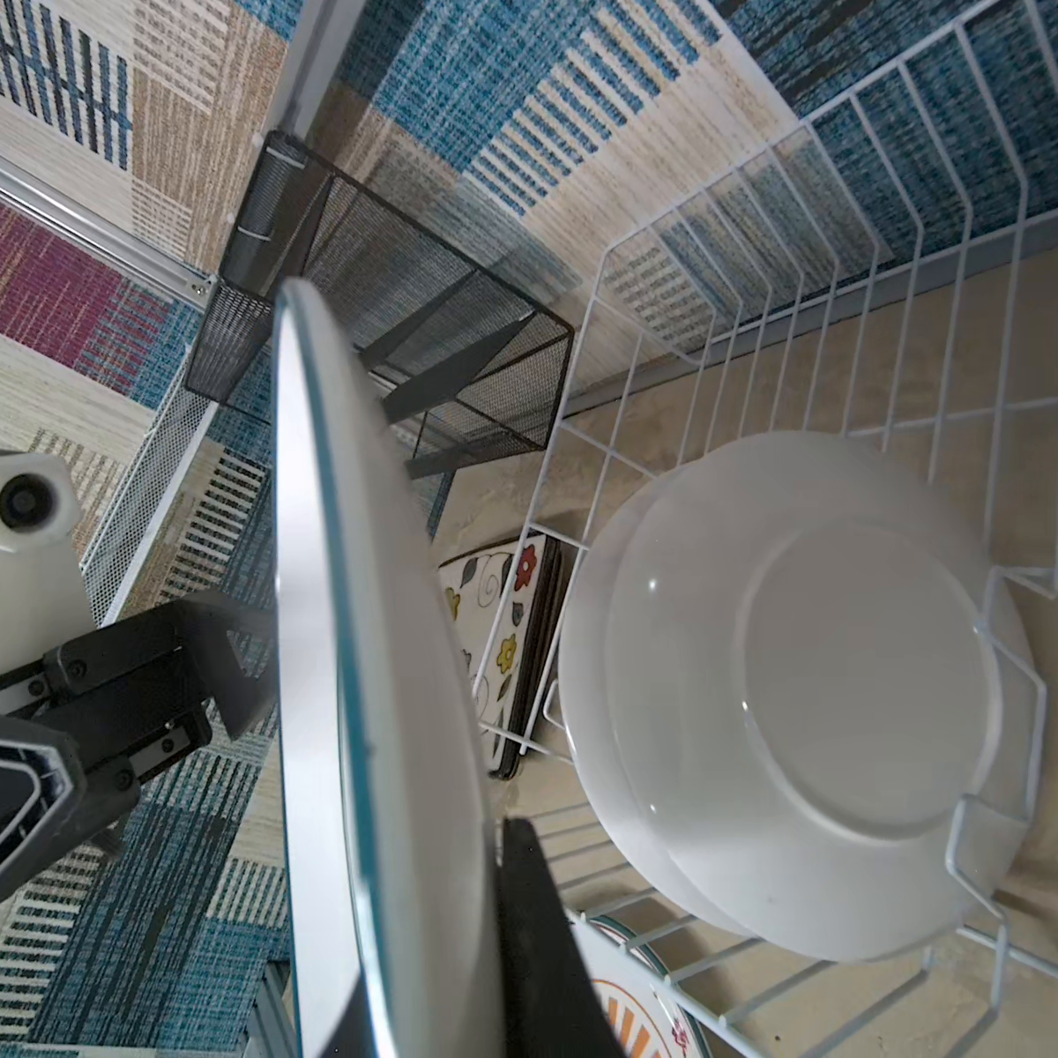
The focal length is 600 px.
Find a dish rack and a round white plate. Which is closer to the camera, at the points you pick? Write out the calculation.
Dish rack: pixel (842, 226), depth: about 40.9 cm
Round white plate: pixel (818, 707), depth: about 21.9 cm
Depths: 21.9 < 40.9
Closer to the camera: round white plate
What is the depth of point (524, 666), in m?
0.519
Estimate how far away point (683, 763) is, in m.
0.219
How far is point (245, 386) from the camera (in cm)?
82.4
